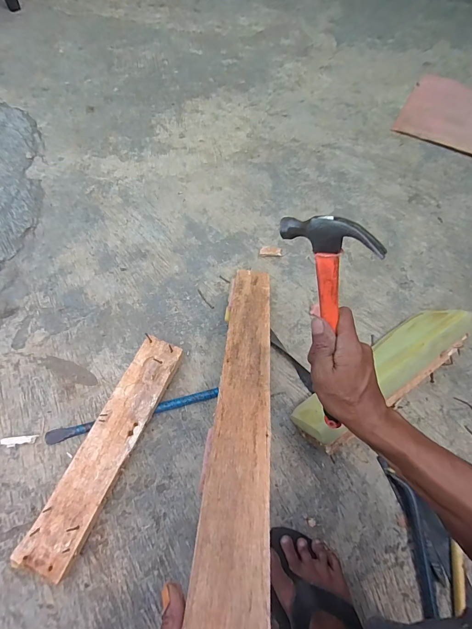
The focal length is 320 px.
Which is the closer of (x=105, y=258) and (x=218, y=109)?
(x=105, y=258)

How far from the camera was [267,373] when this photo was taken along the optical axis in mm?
503

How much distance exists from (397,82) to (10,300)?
4.575ft

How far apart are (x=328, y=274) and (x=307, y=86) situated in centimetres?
109.5

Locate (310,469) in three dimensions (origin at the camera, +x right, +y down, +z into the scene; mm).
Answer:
(134, 280, 572)

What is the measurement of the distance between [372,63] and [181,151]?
83.9 cm

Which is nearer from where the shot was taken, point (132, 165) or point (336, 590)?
point (336, 590)

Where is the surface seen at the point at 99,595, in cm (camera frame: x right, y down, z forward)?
(-20.9, 43.0, 48.6)

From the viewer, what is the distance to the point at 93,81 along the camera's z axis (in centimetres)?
105.2

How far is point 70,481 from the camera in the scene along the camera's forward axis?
52.2cm

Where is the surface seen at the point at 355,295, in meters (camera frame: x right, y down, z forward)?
(0.275, -0.044, 0.733)

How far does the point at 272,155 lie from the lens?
94.8 centimetres

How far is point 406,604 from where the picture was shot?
489 millimetres

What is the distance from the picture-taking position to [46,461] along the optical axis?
0.569 meters

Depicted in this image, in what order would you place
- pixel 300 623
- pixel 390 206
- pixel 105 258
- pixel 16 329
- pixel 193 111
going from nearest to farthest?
pixel 300 623, pixel 16 329, pixel 105 258, pixel 390 206, pixel 193 111

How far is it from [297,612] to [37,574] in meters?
0.382

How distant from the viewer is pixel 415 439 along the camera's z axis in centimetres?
32.2

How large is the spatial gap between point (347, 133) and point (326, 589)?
1.139 metres

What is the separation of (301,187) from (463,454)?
72.4 centimetres

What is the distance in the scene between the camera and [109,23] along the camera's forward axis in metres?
1.237

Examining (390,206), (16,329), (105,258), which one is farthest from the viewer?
(390,206)

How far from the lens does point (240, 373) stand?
496mm

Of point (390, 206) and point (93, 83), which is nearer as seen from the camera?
point (390, 206)
